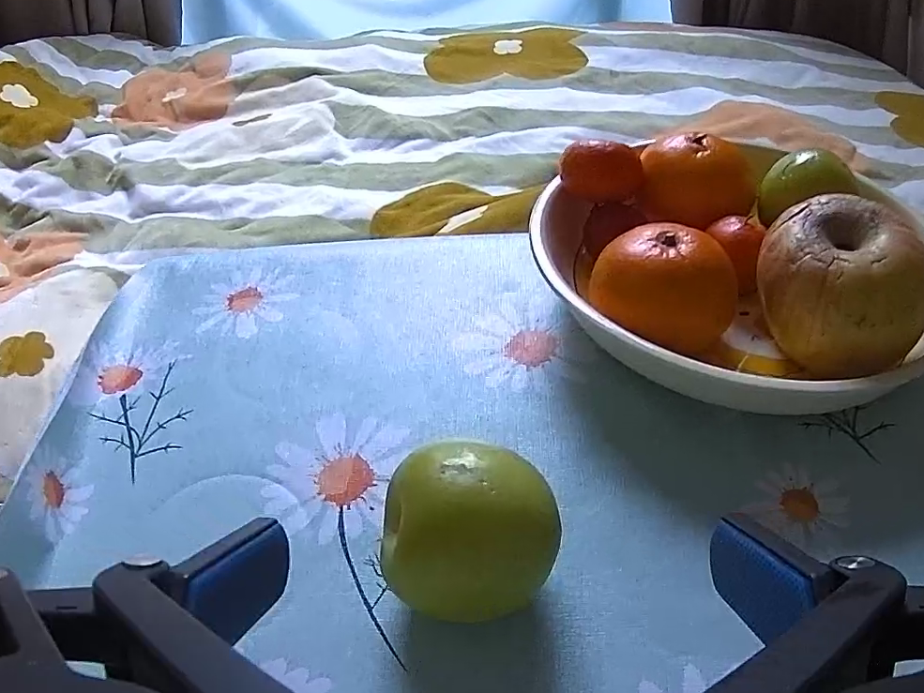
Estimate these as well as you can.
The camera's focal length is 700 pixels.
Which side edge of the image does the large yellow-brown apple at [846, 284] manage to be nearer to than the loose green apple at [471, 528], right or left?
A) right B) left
A) right
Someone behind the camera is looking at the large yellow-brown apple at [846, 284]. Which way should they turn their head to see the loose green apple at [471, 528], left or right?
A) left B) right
A) left
